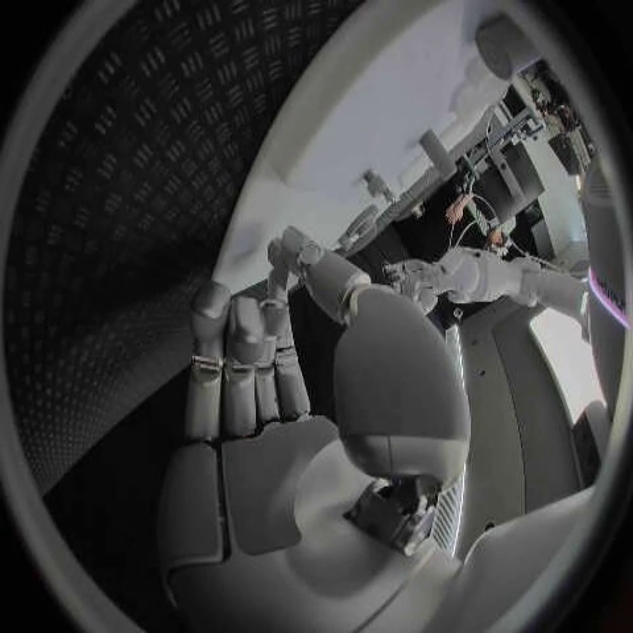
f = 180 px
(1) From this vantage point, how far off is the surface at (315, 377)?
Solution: It's roughly 0.778 meters from the lens.
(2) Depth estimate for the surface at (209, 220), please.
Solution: Looks like 0.071 meters.
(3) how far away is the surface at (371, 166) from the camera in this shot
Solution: It's 0.102 meters away.
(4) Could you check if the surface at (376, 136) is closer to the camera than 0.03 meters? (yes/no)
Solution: No.
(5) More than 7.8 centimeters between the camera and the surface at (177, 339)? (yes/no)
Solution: Yes.
